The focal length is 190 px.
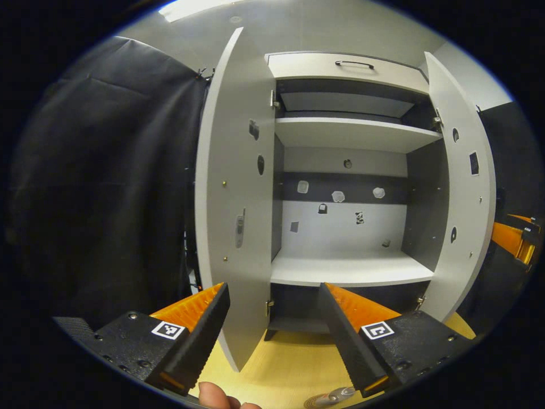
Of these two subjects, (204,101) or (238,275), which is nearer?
(238,275)

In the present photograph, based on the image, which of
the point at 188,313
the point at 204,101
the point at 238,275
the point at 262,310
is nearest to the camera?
the point at 188,313

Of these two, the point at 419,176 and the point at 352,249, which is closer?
the point at 419,176

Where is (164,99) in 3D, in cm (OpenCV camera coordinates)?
(-44.4, -49.0, 52.4)

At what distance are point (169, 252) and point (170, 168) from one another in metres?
0.382

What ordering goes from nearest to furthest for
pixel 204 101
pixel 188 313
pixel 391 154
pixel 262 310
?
pixel 188 313 → pixel 262 310 → pixel 391 154 → pixel 204 101

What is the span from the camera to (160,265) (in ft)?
1.886

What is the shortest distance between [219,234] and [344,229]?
0.545 m

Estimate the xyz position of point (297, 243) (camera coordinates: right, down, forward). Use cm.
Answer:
(9.6, 16.9, 67.3)

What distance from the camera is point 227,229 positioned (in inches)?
8.34

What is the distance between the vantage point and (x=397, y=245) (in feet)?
1.875

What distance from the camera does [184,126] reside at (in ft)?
2.233

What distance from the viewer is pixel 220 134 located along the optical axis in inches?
7.15

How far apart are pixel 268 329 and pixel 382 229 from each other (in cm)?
55.8

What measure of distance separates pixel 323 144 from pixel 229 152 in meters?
0.468

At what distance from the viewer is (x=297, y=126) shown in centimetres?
43.9

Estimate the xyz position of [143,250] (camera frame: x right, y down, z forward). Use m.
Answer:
(-0.458, 0.181, 0.505)

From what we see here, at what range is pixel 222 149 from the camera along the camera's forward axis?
0.189 m

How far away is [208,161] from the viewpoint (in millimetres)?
166

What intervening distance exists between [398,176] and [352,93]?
37.9cm

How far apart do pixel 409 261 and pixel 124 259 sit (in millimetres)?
930

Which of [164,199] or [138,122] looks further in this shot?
[164,199]

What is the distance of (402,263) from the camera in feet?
1.424
